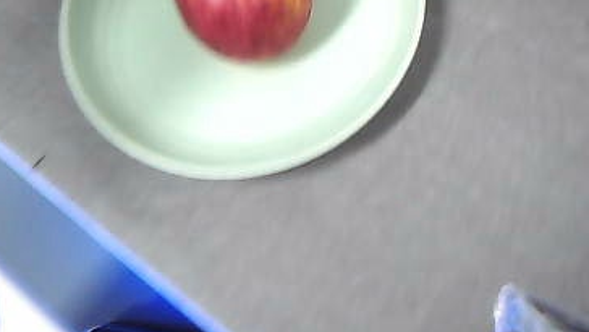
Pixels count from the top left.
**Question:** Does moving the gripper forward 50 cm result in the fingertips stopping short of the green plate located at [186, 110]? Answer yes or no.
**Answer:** no

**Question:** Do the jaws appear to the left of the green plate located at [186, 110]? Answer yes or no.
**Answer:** no

